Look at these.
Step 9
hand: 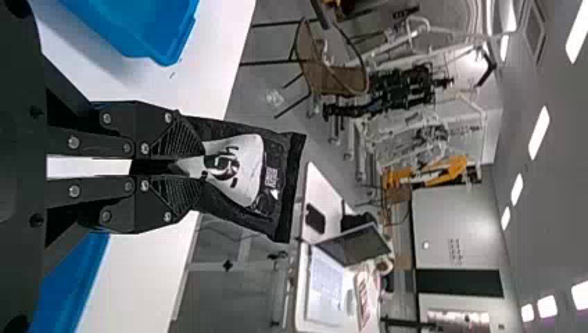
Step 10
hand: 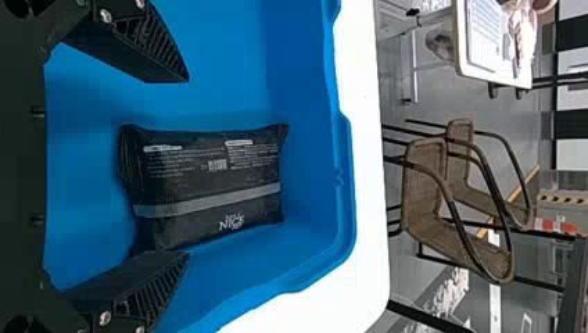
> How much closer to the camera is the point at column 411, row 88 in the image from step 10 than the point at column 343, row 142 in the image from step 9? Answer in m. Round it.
2.0
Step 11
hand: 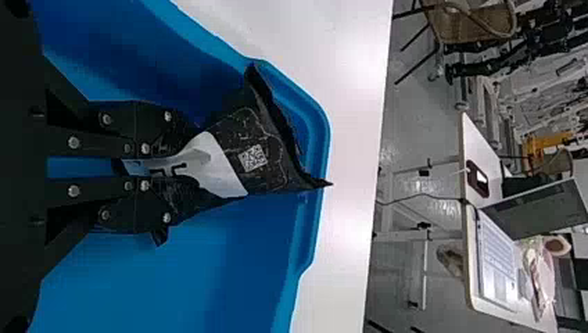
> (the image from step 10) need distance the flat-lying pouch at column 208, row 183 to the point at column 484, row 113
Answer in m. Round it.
4.0
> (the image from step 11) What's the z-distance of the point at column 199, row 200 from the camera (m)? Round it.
0.2
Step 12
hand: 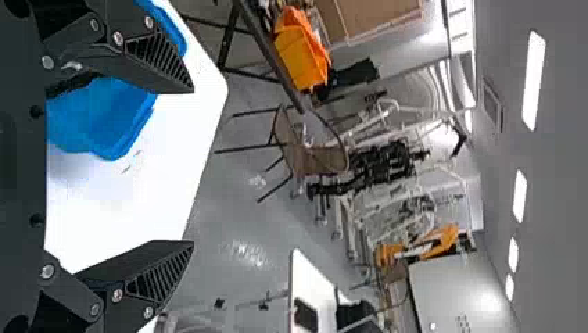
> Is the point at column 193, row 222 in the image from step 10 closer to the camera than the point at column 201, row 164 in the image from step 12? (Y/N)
Y
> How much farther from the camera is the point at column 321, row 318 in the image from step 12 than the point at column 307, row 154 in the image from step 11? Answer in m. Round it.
0.9
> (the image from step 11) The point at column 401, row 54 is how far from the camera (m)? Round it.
2.4
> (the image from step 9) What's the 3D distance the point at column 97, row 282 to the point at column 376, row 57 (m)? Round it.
3.9
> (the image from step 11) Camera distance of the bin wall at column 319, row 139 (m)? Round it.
0.2
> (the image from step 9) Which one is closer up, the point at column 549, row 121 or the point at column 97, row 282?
point at column 97, row 282
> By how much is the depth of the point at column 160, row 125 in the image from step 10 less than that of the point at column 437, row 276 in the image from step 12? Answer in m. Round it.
7.2
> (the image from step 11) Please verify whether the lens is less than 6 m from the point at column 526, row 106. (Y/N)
Y
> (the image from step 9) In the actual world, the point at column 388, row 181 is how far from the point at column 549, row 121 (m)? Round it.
2.8
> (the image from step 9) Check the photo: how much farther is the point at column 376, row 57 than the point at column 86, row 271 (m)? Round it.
3.4
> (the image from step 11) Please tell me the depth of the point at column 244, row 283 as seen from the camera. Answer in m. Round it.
0.2
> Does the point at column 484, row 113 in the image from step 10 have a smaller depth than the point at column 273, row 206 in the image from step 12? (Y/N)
N
